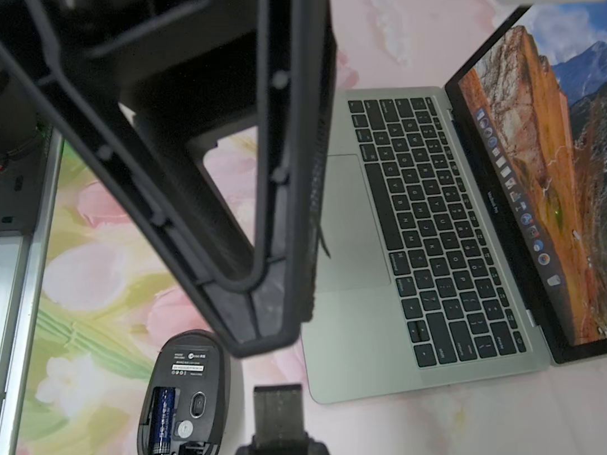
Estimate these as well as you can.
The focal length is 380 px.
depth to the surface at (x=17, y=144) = 32.8 cm.
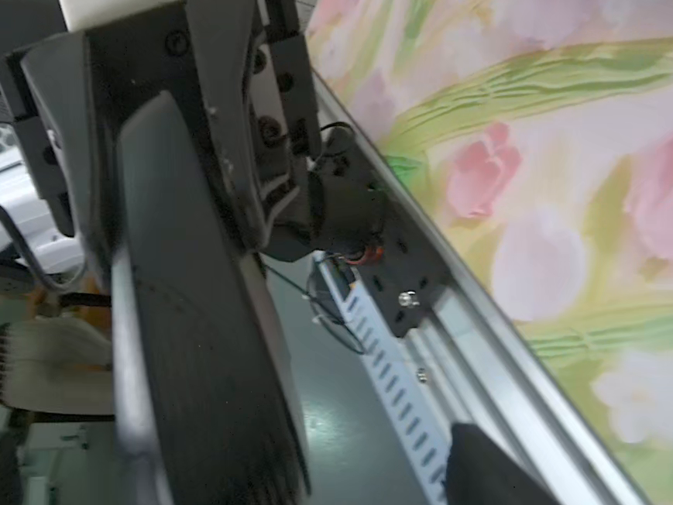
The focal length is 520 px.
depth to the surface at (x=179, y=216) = 9.1 cm.
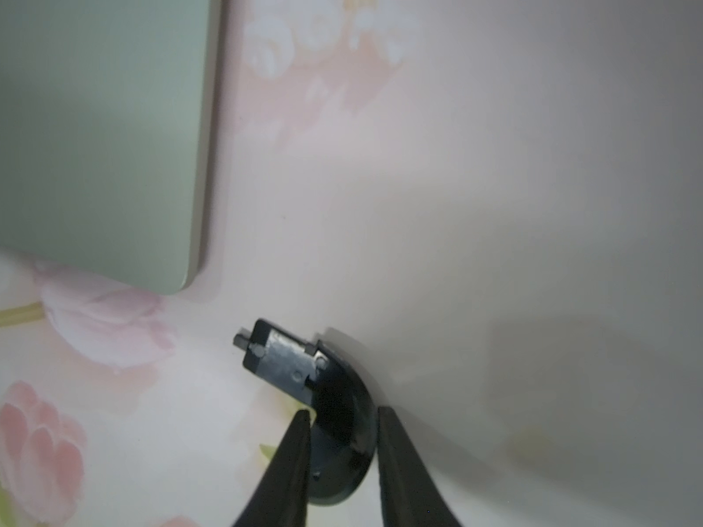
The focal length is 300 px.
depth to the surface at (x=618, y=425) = 8.9 cm.
